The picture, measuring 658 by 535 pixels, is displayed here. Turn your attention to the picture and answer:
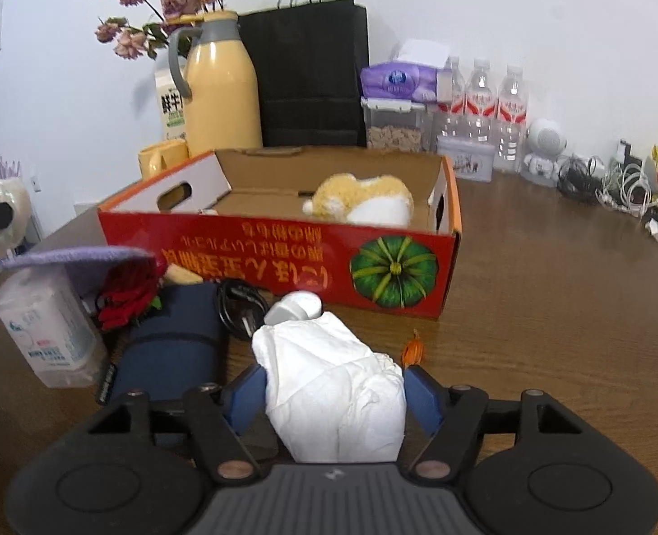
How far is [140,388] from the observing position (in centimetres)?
15.5

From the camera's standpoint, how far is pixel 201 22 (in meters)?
0.426

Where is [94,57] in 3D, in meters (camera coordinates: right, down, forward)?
(-0.776, -0.715, 0.739)

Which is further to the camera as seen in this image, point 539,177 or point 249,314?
point 539,177

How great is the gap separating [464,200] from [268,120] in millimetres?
411

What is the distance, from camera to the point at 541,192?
0.509 metres

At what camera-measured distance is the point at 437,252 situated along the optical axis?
205 mm

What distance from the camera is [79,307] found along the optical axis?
0.587 feet

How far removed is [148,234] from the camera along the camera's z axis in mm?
269

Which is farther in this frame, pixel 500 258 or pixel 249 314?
pixel 500 258

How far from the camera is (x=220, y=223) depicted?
0.238 m

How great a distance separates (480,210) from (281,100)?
1.394ft

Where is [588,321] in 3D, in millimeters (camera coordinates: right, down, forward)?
(223, 42, 224)

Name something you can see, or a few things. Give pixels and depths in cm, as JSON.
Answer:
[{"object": "red cardboard box", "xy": [290, 255], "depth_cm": 23.8}]

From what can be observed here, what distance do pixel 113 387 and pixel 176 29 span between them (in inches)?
25.24

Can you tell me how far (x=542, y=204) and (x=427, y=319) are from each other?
37.4 cm

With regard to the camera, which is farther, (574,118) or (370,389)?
(574,118)

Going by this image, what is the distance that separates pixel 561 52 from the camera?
17.51 inches
